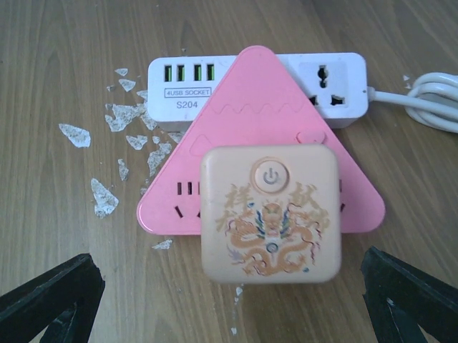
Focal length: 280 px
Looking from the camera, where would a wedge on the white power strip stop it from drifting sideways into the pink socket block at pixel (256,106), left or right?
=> left
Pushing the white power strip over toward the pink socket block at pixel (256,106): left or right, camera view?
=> left
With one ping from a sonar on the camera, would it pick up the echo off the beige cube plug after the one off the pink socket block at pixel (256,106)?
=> no
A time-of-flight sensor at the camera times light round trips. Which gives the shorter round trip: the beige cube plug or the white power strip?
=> the beige cube plug
